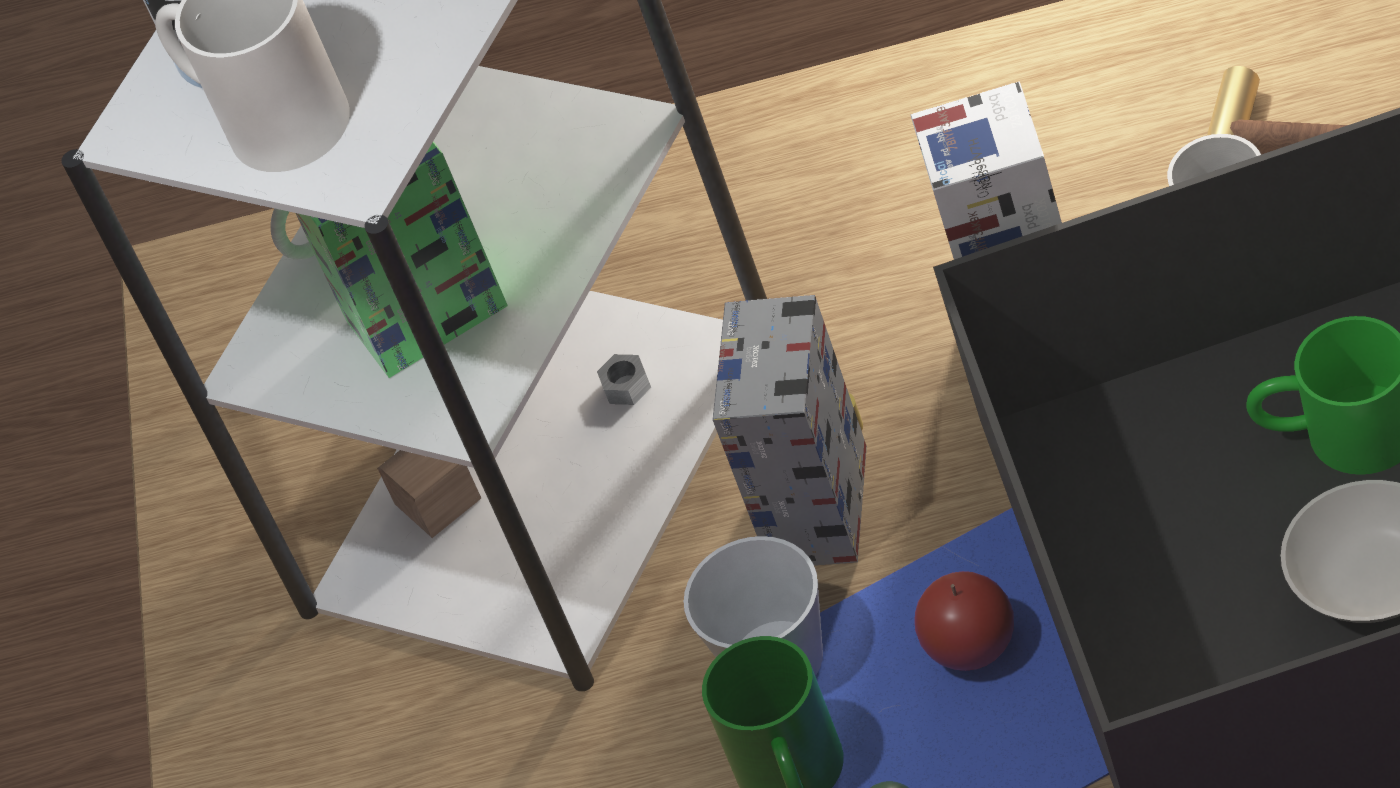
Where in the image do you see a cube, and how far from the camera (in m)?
(429, 489), 3.122 m

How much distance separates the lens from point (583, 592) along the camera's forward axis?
3092 millimetres

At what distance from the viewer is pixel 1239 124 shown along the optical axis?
10.458 feet

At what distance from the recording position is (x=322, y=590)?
314.8 cm

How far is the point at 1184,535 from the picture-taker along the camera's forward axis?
300.5 cm

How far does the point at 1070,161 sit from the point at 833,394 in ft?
1.064

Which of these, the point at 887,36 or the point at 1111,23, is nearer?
the point at 1111,23

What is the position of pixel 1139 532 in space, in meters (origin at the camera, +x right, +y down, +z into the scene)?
(0.296, 0.093, 3.016)

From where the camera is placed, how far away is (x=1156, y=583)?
2986mm

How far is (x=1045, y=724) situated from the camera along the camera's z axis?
2939mm

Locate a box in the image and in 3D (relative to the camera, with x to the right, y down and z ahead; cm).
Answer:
(790, 427), at (5.9, 2.2, 294.5)

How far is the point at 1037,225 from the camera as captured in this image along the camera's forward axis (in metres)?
3.023

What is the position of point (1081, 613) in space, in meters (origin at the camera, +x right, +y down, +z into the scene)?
(0.254, 0.146, 2.986)

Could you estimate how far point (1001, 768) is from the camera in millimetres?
2926

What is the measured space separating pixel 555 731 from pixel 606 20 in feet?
5.632

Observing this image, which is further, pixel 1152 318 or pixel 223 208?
pixel 223 208

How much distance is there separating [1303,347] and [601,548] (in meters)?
0.506

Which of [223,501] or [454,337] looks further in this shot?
[223,501]

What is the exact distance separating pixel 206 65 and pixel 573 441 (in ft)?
1.971
